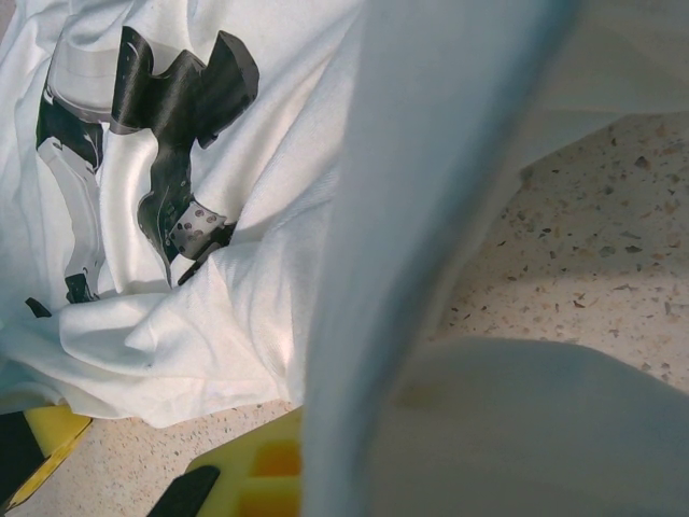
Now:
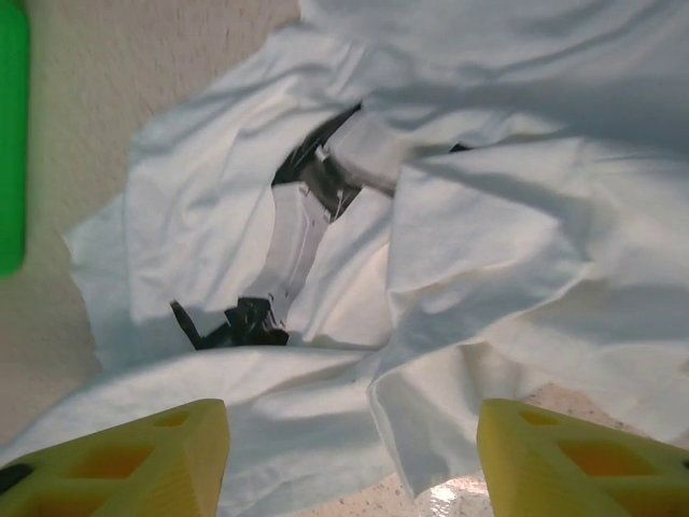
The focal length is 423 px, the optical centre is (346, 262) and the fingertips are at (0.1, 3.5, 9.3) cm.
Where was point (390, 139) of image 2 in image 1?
[86, 58]
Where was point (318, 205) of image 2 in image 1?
[76, 156]
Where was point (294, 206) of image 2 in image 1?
[61, 165]
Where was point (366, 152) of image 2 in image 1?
[77, 80]
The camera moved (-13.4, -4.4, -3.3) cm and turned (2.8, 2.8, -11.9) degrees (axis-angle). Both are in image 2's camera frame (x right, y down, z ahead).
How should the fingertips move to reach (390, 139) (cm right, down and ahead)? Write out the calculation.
Same point in image 1: (86, 58)
Lens distortion: small
Without the rotation = (86, 58) rotated by (-2.8, -2.8, 11.9) degrees = (110, 26)
Disparity in x = 110 - 390 = -280 px
Pixels from centre = 110 - 346 = -236 px
Depth = (focal length × move right - pixels from centre × move ahead) / disparity = (423 × (-13.4) - (-236) × (-3.3)) / (-280) = (-5668.2 - 778.8) / (-280) = -6447 / (-280) = 23.0 cm
Right of the camera = (x - centre x) × depth / focal length = (390 - 346) × 23.0 / 423 = 2.4 cm
Down from the camera = (y - centre y) × depth / focal length = (139 - 262) × 23.0 / 423 = -6.7 cm
From the fingertips = (right, down, depth) - fingertips = (2.4, -6.7, 23.0) - (0.1, 3.5, 9.3) = (2.3, -10.2, 13.7) cm
Between the fingers? no
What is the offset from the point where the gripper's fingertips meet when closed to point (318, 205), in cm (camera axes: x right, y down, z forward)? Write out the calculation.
Same point in image 1: (76, 156)
Lens distortion: small
Without the rotation = (76, 156) rotated by (-2.8, -2.8, 11.9) degrees = (77, 118)
Disparity in x = 77 - 318 = -241 px
Pixels from centre = 77 - 346 = -269 px
Depth = (focal length × move right - pixels from centre × move ahead) / disparity = (423 × (-13.4) - (-269) × (-3.3)) / (-241) = (-5668.2 - 887.7) / (-241) = -6555.9 / (-241) = 27.2 cm
Right of the camera = (x - centre x) × depth / focal length = (318 - 346) × 27.2 / 423 = -1.8 cm
Down from the camera = (y - centre y) × depth / focal length = (205 - 262) × 27.2 / 423 = -3.7 cm
From the fingertips = (right, down, depth) - fingertips = (-1.8, -3.7, 27.2) - (0.1, 3.5, 9.3) = (-1.9, -7.2, 17.9) cm
Between the fingers? no
